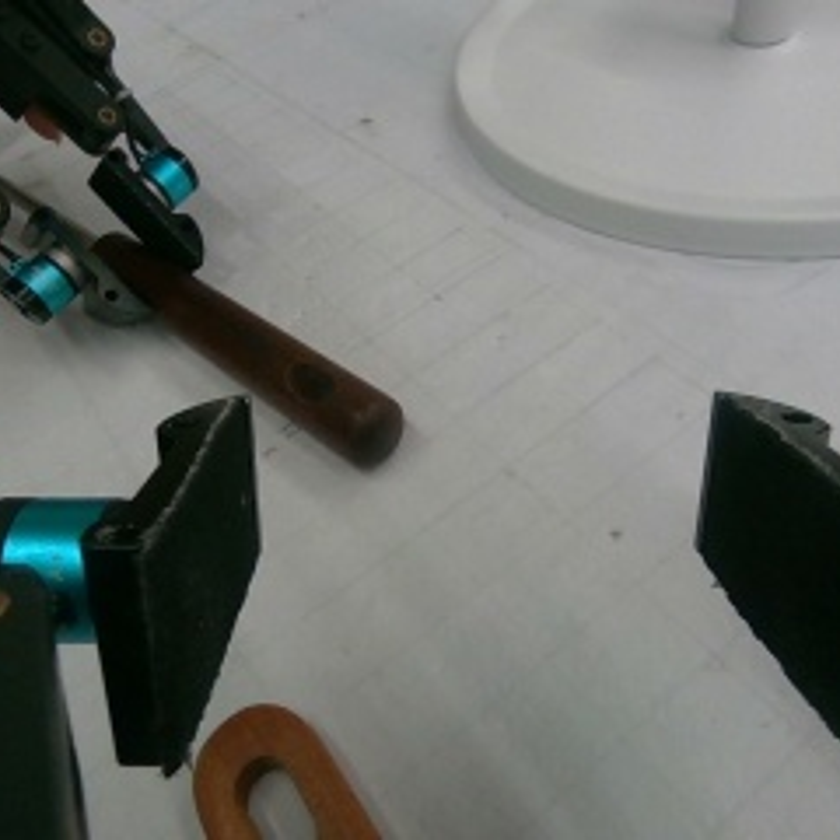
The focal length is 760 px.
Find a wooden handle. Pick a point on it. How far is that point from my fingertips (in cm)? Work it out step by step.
Where the fingertips would meet: at (463, 462), depth ≈ 11.2 cm
Wooden handle: at (306, 386), depth ≈ 18.6 cm
Forward = object depth − fingertip depth = 18.6 − 11.2 = 7.4 cm
Right of the fingertips ≈ -3.3 cm
Down from the fingertips ≈ -1.4 cm
Straight-line distance = √(forward² + right² + down²) = √(7.4² + (-3.3)² + (-1.4)²) = 8.2 cm
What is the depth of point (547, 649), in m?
0.147
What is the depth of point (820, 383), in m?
0.175
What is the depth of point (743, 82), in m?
0.239
